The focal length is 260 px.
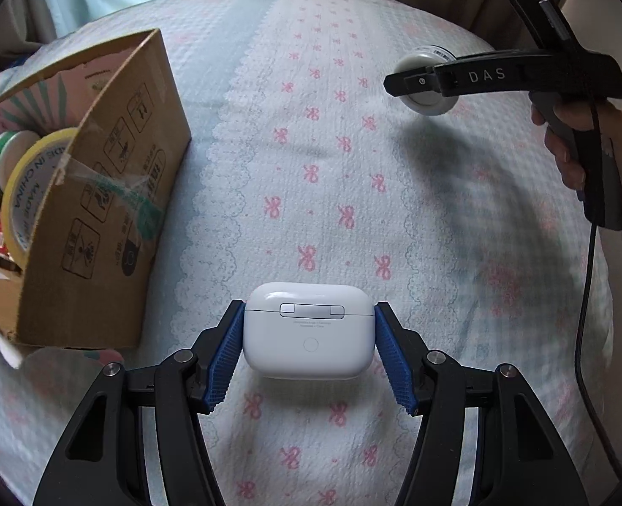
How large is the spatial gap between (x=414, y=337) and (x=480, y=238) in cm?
12.6

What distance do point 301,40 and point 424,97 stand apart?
18.2 centimetres

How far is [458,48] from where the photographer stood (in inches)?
11.32

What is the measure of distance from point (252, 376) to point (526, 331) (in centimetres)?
20.5

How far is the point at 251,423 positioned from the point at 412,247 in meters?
0.148

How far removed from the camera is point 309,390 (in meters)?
0.132

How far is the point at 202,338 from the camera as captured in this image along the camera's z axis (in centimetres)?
9.3

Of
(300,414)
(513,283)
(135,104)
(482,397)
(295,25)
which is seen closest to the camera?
(482,397)

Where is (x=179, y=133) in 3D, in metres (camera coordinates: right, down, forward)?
(-0.095, -0.085, 0.156)

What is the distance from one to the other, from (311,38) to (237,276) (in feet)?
0.962

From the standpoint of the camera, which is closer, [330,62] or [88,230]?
[88,230]

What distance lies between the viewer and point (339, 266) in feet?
0.518

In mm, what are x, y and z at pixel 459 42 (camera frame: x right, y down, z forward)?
(273, -380, 298)

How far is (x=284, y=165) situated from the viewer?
17.7 centimetres

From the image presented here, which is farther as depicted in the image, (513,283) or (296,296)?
(513,283)

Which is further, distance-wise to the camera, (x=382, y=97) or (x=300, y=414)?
(x=382, y=97)

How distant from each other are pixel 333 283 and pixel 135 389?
0.120 m

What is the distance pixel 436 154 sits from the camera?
19.3 centimetres

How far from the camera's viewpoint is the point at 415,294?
0.155m

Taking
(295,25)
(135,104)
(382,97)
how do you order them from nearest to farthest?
1. (135,104)
2. (382,97)
3. (295,25)

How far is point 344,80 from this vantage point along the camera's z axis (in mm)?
212

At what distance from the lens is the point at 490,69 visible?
84mm

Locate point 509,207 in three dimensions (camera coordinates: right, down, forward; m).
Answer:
(0.181, -0.039, 0.184)
